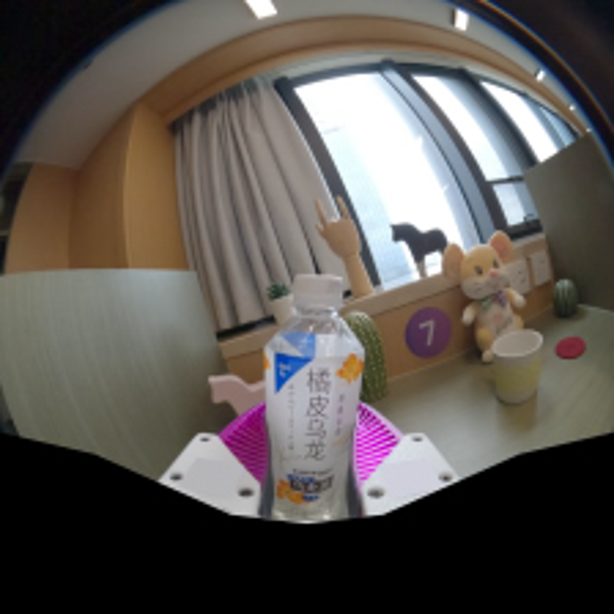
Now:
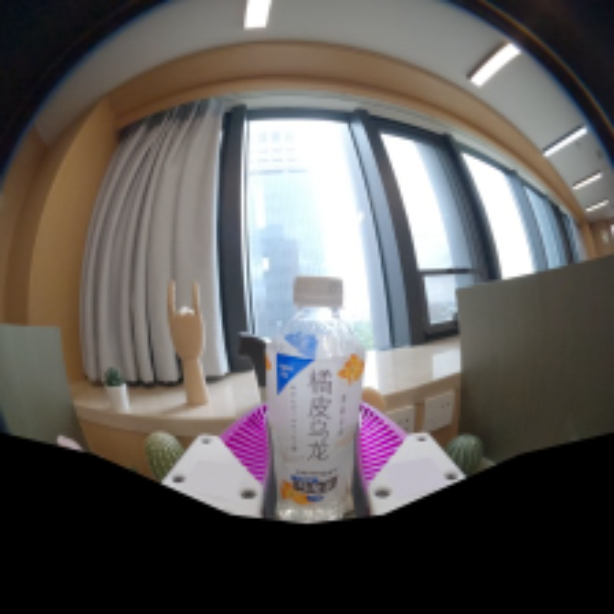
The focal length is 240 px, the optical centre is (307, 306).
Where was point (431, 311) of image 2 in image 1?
[507, 214]
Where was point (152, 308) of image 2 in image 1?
[284, 241]
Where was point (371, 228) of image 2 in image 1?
[438, 153]
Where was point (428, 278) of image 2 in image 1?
[496, 186]
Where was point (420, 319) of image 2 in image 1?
[501, 221]
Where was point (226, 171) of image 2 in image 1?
[301, 127]
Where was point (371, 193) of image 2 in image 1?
[427, 124]
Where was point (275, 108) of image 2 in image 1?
[313, 73]
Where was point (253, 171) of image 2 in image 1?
[322, 124]
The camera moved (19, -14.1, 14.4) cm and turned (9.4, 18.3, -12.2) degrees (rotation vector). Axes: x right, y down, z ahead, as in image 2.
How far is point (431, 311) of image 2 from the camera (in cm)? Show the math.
In image 1: (507, 214)
Lens distortion: too large to triangulate
Estimated depth: about 107.0 cm
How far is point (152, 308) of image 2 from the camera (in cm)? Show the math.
In image 1: (284, 241)
Lens distortion: too large to triangulate
Estimated depth: about 64.8 cm
